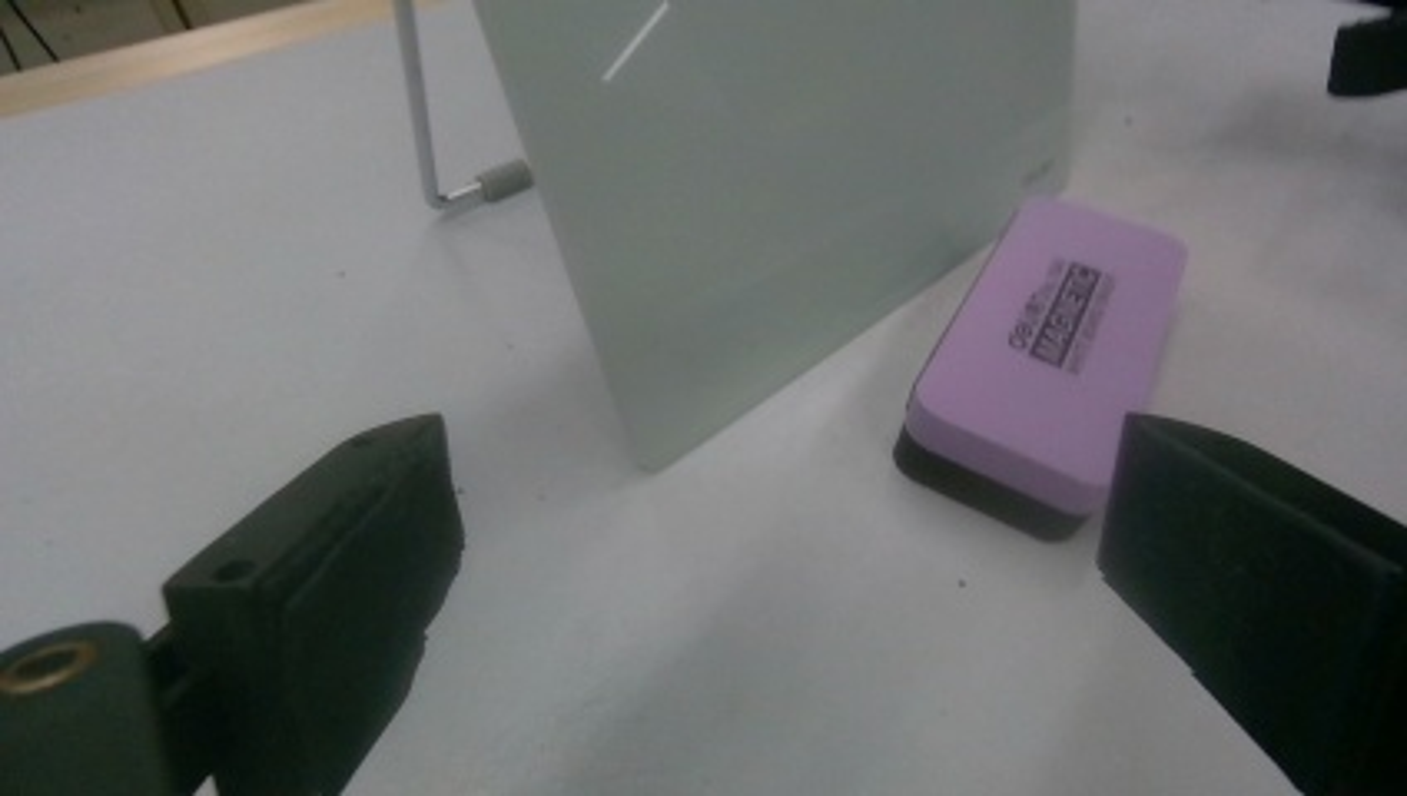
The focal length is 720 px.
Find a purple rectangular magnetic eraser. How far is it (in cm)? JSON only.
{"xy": [1036, 373], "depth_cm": 18.2}
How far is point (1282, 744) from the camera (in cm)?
6.7
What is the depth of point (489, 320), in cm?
23.2
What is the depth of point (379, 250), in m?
0.25
